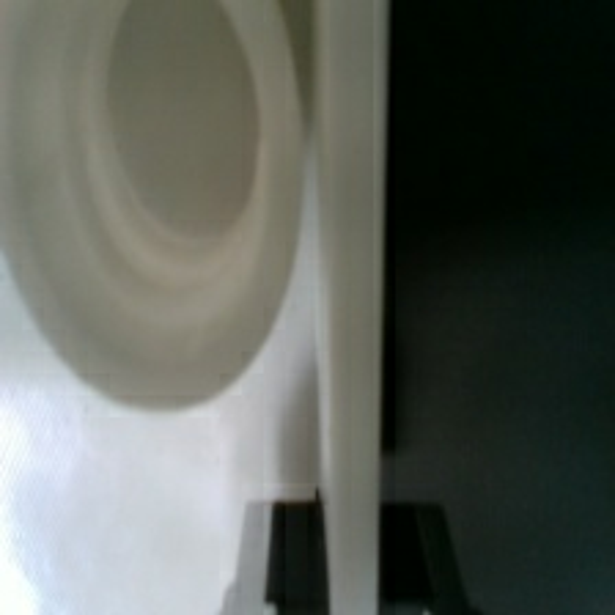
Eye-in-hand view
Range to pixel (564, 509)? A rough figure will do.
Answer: 10 centimetres
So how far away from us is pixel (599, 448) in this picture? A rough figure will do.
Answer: 10 centimetres
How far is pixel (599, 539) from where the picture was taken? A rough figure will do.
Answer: 11 centimetres
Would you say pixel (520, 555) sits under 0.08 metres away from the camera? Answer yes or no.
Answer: no
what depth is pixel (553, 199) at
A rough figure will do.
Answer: 9 centimetres
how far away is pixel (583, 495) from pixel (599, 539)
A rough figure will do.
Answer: 1 centimetre
